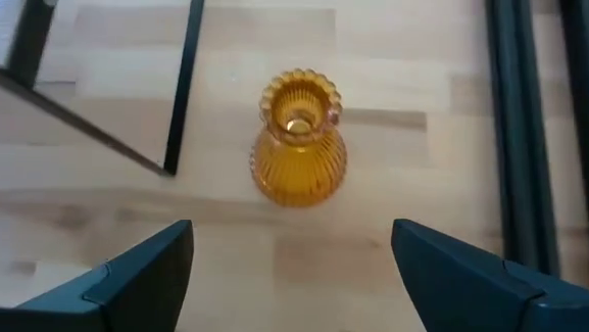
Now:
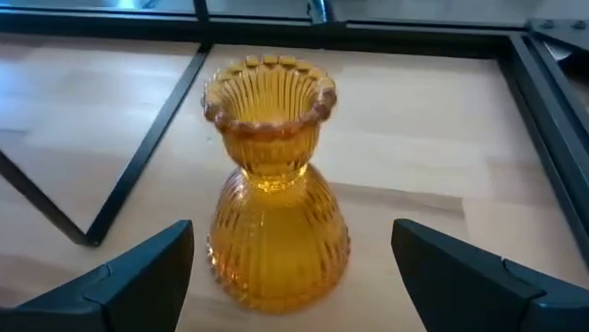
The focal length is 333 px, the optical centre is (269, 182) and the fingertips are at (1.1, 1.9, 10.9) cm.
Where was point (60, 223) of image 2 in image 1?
[142, 162]
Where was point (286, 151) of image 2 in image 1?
[310, 140]
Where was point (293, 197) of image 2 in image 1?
[315, 149]
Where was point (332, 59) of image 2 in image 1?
out of view
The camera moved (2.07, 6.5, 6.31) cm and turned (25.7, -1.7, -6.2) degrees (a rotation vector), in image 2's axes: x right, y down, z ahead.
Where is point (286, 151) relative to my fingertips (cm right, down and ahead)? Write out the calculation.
Same point in image 1: (310, 140)
Lens distortion: small
Corrected for the turn = (310, 140) rotated by (-25.7, 1.7, 6.2) degrees = (319, 299)
Shift in y = 299 - 151 = 148 px
Pixels from centre = 299 - 182 = 117 px
Depth = (focal length × move down - pixels from centre × move ahead) / shift = (333 × 6.5 - 117 × 6.31) / 148 = (2164.5 - 738.27) / 148 = 1426.23 / 148 = 9.6 cm
Right of the camera = (x - centre x) × depth / focal length = (286 - 269) × 9.6 / 333 = 0.5 cm
Down from the camera = (y - centre y) × depth / focal length = (151 - 182) × 9.6 / 333 = -0.9 cm
From the fingertips = (right, down, depth) - fingertips = (0.5, -0.9, 9.6) - (1.1, 1.9, 10.9) = (-0.6, -2.8, -1.3) cm
If I closed now, would that point be between the fingertips? no
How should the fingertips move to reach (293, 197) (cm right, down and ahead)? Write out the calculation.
Same point in image 1: (315, 149)
Lens distortion: small
Corrected for the turn = (315, 149) rotated by (-25.7, 1.7, 6.2) degrees = (323, 310)
Shift in y = 310 - 197 = 113 px
Pixels from centre = 310 - 182 = 128 px
Depth = (focal length × move down - pixels from centre × move ahead) / shift = (333 × 6.5 - 128 × 6.31) / 113 = (2164.5 - 807.68) / 113 = 1356.82 / 113 = 12.0 cm
Right of the camera = (x - centre x) × depth / focal length = (293 - 269) × 12.0 / 333 = 0.9 cm
Down from the camera = (y - centre y) × depth / focal length = (197 - 182) × 12.0 / 333 = 0.5 cm
From the fingertips = (right, down, depth) - fingertips = (0.9, 0.5, 12.0) - (1.1, 1.9, 10.9) = (-0.2, -1.4, 1.1) cm
If I closed now, would that point be between the fingertips? maybe
